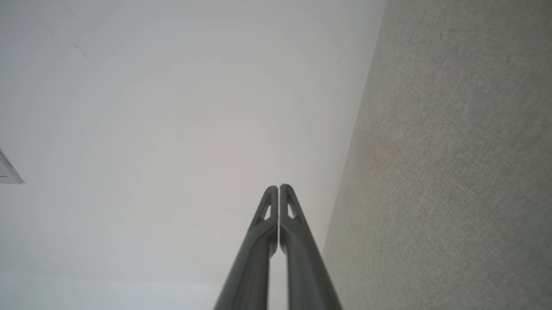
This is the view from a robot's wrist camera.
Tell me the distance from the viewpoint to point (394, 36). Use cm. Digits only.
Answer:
26.7
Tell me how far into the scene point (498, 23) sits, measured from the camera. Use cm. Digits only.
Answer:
13.1
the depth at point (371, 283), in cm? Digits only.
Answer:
28.7
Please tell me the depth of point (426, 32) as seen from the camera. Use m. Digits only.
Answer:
0.203
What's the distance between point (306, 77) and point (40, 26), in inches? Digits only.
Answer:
21.6
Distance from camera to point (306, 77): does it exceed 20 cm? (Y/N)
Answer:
Y
